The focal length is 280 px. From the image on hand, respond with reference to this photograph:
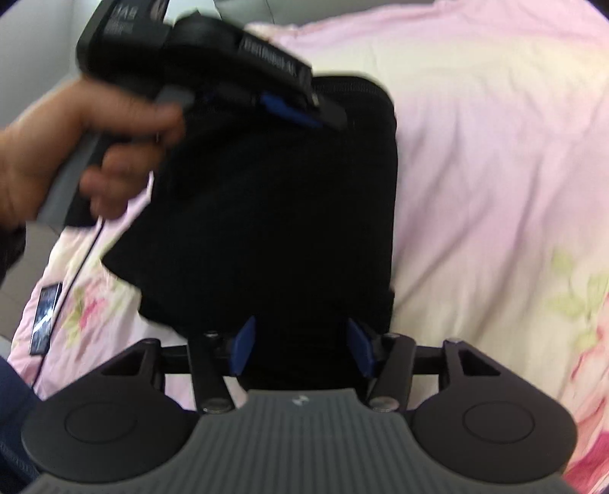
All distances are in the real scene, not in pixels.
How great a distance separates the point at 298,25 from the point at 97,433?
124.9 centimetres

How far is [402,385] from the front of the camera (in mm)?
64

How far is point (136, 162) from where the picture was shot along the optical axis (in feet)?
0.466

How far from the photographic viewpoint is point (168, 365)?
0.083m

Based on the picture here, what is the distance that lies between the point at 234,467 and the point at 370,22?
2.811 ft

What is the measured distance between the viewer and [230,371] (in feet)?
0.280

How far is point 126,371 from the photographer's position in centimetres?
7.1

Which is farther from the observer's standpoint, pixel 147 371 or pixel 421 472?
pixel 147 371

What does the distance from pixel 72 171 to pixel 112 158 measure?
34 millimetres

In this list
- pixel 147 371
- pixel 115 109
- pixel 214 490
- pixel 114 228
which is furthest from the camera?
pixel 114 228

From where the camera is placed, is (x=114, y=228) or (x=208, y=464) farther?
(x=114, y=228)

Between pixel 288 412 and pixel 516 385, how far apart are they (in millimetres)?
59

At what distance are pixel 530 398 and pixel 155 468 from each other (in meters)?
0.084

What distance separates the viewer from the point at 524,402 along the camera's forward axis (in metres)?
0.047

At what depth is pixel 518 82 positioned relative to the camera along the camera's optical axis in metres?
0.252

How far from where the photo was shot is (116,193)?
0.146 m

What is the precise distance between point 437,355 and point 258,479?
0.073 m

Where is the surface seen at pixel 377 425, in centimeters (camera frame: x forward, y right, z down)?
(4.9, 1.4, 3.4)

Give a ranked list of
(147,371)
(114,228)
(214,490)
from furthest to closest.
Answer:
(114,228)
(147,371)
(214,490)

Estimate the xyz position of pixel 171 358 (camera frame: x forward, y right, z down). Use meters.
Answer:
(0.083, -0.045, 0.035)

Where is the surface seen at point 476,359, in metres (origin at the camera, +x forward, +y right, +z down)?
(0.075, 0.055, 0.033)

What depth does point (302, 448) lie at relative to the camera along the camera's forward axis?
0.142 ft

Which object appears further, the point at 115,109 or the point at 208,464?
the point at 115,109
